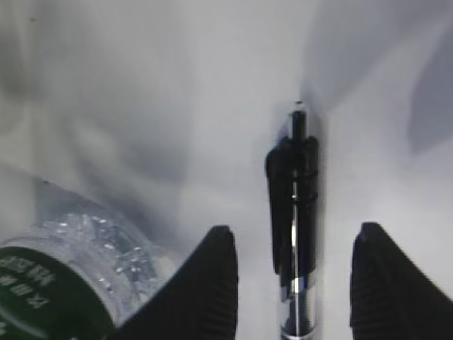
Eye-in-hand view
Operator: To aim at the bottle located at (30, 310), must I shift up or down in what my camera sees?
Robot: Down from the camera's view.
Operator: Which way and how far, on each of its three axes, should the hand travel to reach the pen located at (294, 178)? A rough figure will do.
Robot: 0 cm to the right, 0 cm up and 3 cm forward, gripper frame.
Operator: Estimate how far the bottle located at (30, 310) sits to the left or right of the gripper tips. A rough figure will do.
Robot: My estimate is 7 cm to the left.
